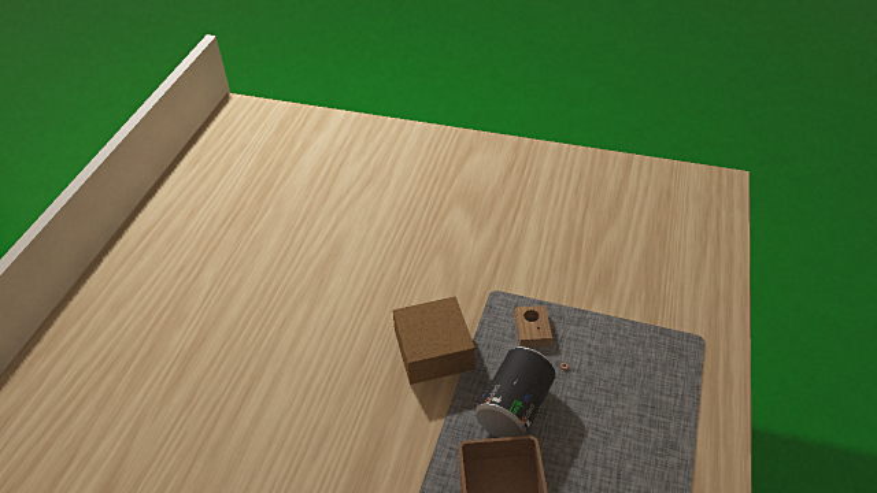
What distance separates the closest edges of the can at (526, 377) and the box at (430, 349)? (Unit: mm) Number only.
41
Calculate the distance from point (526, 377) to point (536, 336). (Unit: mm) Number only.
125
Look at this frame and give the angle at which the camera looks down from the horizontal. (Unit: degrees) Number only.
46
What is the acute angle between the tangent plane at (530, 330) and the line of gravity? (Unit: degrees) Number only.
90
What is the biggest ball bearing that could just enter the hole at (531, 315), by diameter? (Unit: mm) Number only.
23
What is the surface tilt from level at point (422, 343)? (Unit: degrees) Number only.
0
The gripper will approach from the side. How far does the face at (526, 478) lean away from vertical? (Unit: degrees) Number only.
90
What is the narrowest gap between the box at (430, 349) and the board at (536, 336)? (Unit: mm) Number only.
76
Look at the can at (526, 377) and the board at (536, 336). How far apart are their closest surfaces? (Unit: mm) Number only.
45
